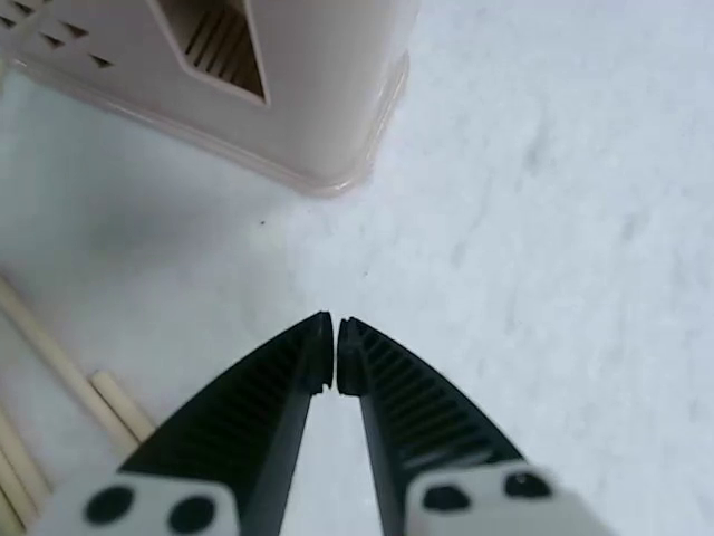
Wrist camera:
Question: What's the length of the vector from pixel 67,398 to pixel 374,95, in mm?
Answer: 142 mm

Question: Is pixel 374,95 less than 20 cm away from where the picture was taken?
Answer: yes

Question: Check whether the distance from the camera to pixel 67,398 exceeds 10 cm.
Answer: yes

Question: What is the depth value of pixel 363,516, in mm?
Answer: 175 mm

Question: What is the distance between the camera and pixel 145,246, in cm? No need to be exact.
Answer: 18 cm

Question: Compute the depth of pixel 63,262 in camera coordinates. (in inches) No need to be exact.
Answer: 7 in

